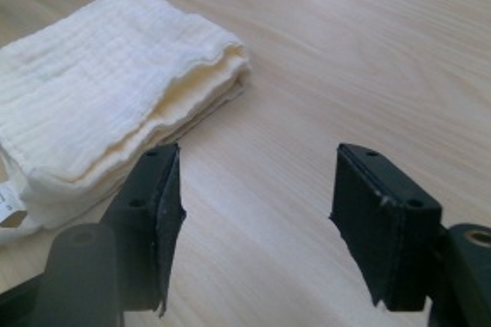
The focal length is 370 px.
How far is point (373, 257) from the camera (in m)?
0.078
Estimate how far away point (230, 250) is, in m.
0.168
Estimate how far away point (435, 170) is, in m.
0.179
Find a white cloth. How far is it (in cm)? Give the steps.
Pixel: (91, 91)
Edges: (0, 150), (235, 36)
Apparent span = √((235 - 0)² + (150 - 36)²) = 261 px
Physical span ≈ 14.8 cm
Depth = focal length · physical span / apparent span = 370 · 14.8 / 261 = 21.0 cm
